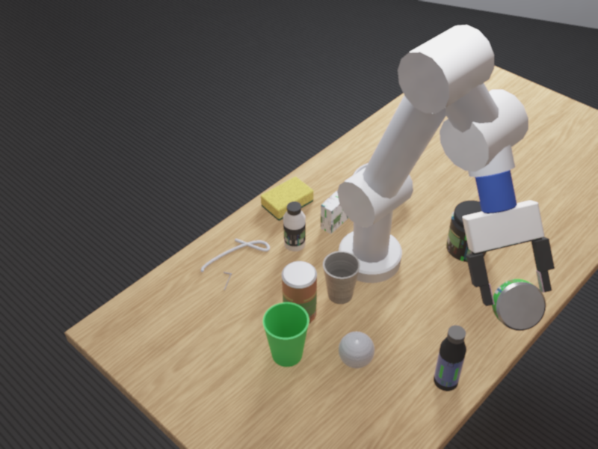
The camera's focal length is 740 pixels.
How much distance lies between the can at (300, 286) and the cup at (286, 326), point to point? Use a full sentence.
From the can at (300, 286) to the cup at (286, 326) it is 0.09 m.
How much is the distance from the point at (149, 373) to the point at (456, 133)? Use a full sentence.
The point at (456, 133) lies at a distance from the point at (149, 373) of about 0.70 m.
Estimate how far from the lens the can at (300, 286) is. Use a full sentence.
The camera depth at the can at (300, 286) is 1.35 m.
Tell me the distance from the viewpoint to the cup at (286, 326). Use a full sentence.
The z-distance from the camera to the cup at (286, 326) is 1.38 m.
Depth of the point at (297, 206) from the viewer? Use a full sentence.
The camera is separated from the point at (297, 206) by 1.52 m.
